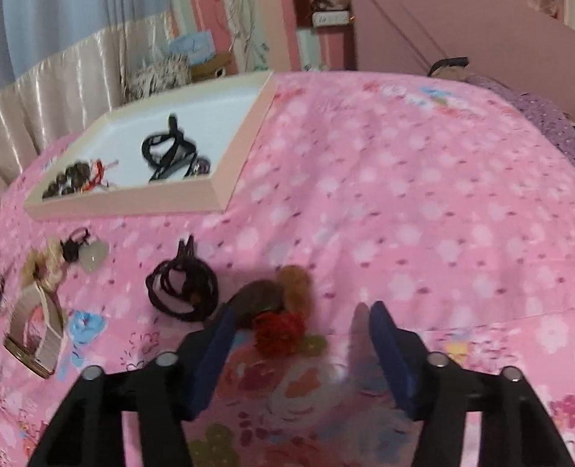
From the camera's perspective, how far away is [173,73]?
2.433 ft

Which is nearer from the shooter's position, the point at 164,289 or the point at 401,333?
the point at 401,333

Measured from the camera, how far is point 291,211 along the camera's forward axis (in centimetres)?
18.8

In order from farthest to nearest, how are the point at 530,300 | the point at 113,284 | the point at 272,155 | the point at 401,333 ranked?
1. the point at 272,155
2. the point at 113,284
3. the point at 530,300
4. the point at 401,333

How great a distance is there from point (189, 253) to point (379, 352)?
13.2 centimetres

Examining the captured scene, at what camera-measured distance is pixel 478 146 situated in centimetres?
20.8

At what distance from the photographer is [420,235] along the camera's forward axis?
15.7 cm

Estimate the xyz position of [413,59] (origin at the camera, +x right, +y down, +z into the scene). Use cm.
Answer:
(48.3, -68.2, 82.3)

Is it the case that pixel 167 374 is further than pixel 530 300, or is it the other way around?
pixel 530 300

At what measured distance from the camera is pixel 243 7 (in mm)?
848

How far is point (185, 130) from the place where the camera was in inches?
12.39

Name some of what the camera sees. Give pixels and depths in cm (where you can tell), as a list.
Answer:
- watch (36, 334)
- pink headboard (477, 41): 69.4 cm

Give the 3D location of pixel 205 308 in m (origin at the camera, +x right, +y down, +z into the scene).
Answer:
(-0.046, 0.042, 0.144)

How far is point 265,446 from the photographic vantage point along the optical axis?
93 millimetres

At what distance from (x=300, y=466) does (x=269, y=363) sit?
53 millimetres

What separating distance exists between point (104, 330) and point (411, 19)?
1200 mm

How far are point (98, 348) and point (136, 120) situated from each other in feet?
1.283

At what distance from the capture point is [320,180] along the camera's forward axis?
0.203 m
